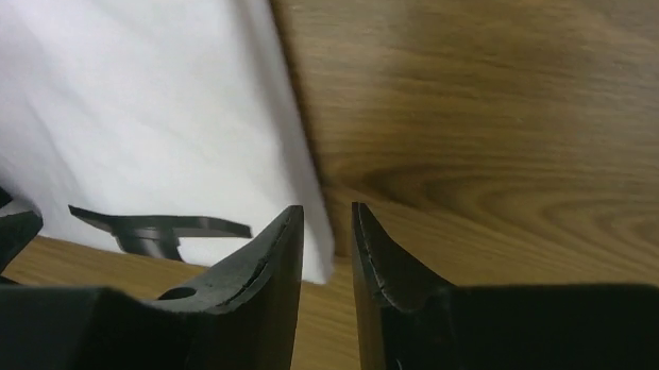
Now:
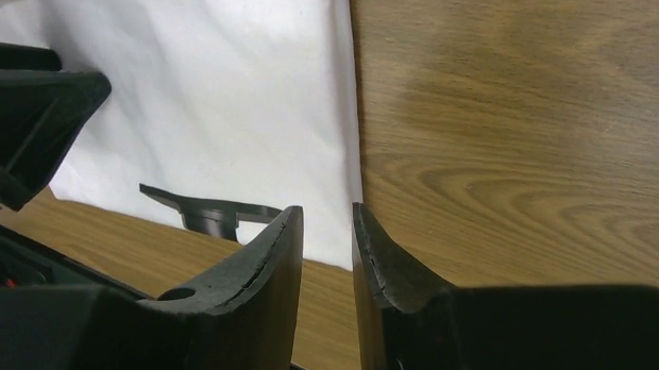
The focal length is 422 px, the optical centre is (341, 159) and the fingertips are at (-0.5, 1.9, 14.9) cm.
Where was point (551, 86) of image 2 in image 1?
[512, 51]
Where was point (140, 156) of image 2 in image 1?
[58, 175]
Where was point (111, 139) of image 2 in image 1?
[18, 158]
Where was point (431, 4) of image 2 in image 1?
out of view
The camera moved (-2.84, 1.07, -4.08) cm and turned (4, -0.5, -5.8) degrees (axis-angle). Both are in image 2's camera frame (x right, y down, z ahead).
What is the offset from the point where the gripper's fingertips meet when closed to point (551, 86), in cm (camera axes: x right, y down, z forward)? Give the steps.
In image 1: (512, 51)
Lens distortion: small
Corrected for the turn = (512, 51) rotated by (-4, 0.5, 5.8) degrees = (522, 99)
Parallax in x = 522 - 551 = -29 px
Pixels from centre = 522 - 341 = 181 px
Depth = (focal length · move right - pixels from centre · move ahead) / parallax = (422 · (-2.84) - 181 · (-4.08)) / (-29) = (-1198.48 - (-738.48)) / (-29) = -460 / (-29) = 15.9 cm
Right of the camera = (x - centre x) · depth / focal length = (551 - 341) · 15.9 / 422 = 7.9 cm
Down from the camera = (y - centre y) · depth / focal length = (86 - 159) · 15.9 / 422 = -2.8 cm
Offset = (right, down, depth) - fingertips = (7.9, -2.8, 15.9) - (-0.5, 1.9, 14.9) = (8.4, -4.7, 1.0) cm
If I closed now, would that point be between the fingertips? no
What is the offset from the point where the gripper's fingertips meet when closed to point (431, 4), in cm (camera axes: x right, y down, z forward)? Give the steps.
In image 1: out of view, so can't triangulate
Depth ≈ 16.0 cm
Right of the camera = (x - centre x) · depth / focal length = (431 - 341) · 16.0 / 422 = 3.4 cm
Down from the camera = (y - centre y) · depth / focal length = (4 - 159) · 16.0 / 422 = -5.9 cm
Offset = (right, down, depth) - fingertips = (3.4, -5.9, 16.0) - (-0.5, 1.9, 14.9) = (3.9, -7.8, 1.1) cm
If I closed now, would that point be between the fingertips? no
